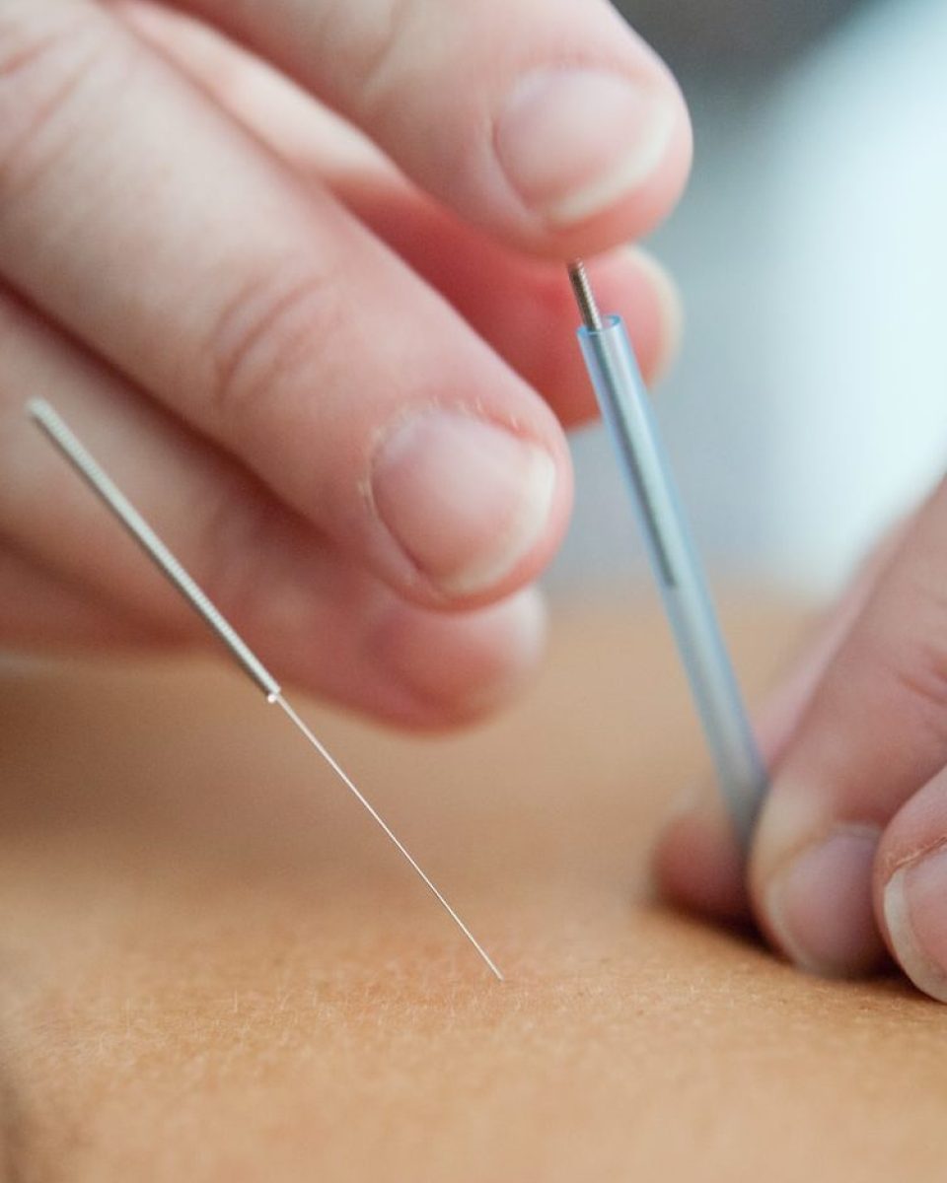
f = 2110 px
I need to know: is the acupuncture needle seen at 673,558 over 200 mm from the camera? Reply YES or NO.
NO

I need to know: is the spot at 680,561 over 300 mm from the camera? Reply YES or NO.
NO

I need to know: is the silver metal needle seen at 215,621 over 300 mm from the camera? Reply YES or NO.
NO

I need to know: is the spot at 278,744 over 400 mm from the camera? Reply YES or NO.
NO

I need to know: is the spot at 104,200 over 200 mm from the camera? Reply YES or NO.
NO

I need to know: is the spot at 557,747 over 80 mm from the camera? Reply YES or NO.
YES

